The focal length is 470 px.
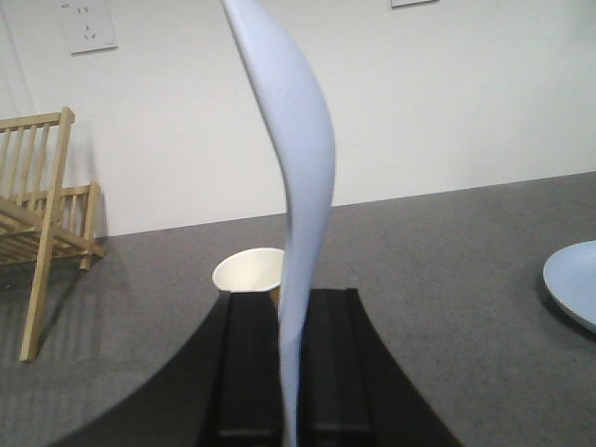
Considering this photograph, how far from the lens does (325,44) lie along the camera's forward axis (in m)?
0.826

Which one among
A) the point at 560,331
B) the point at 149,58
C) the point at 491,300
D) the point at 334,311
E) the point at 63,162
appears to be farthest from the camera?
the point at 149,58

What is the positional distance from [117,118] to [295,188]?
0.856 metres

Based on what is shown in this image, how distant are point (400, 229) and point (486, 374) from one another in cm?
35.3

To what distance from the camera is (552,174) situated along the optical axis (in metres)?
0.947

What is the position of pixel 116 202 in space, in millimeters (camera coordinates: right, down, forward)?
(-361, -42, 928)

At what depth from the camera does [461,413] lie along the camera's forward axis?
463mm

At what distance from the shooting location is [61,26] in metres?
0.793

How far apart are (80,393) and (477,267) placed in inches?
21.48

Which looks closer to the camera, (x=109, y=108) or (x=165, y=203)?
(x=109, y=108)

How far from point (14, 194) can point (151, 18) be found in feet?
1.331

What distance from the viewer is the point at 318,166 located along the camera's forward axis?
0.097 m

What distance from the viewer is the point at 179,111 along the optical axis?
860mm

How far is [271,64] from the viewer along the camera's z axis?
9.5 centimetres

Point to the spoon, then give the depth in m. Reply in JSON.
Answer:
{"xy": [299, 167], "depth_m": 0.095}

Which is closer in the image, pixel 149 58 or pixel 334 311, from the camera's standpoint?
pixel 334 311

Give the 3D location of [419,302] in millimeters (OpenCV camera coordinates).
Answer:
(160, 105, 628)

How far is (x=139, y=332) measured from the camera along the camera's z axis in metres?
0.645
